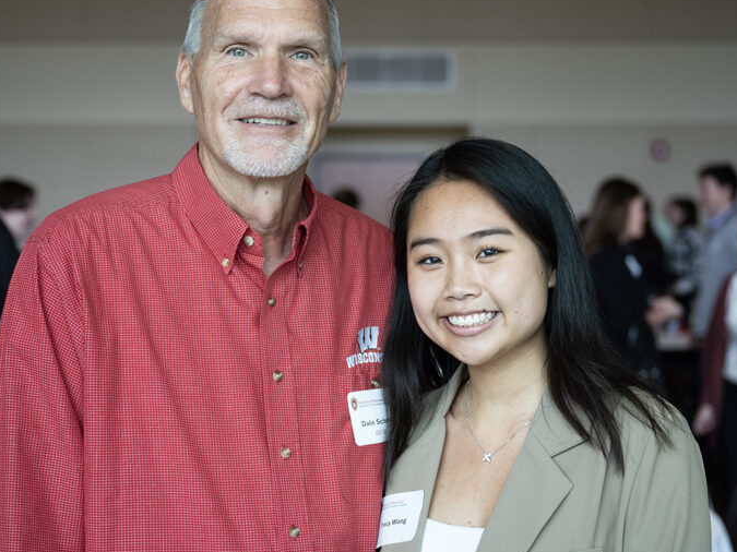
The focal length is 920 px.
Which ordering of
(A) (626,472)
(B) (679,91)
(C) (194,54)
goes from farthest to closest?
(B) (679,91)
(C) (194,54)
(A) (626,472)

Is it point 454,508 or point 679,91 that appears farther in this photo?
point 679,91

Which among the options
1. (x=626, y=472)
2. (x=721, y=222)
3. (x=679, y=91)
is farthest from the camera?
(x=679, y=91)

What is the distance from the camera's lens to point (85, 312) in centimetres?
153

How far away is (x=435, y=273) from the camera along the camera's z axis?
1.66m

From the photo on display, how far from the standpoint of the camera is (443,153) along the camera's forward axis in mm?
1753

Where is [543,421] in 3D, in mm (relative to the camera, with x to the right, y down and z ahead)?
(302, 253, 1601)

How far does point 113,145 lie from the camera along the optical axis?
859 cm

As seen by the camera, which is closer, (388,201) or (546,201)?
(546,201)

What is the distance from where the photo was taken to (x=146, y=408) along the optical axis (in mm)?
1529

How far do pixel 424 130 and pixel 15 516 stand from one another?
25.9 ft

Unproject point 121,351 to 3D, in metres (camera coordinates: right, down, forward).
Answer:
(-0.42, 0.13, 1.55)

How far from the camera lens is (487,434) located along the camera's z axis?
1725 mm

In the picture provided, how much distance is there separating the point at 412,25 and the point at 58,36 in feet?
10.9

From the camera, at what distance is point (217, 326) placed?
162 centimetres

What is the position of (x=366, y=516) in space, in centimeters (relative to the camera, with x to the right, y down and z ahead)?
(0, 44, 166)

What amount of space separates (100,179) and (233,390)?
745cm

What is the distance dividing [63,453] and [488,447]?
76 cm

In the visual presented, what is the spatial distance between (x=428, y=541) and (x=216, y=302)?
1.86 ft

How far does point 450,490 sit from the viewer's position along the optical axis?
1685 millimetres

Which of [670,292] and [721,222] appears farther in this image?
[670,292]

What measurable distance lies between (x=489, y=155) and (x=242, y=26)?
51 centimetres

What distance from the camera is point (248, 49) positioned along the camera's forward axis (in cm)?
171
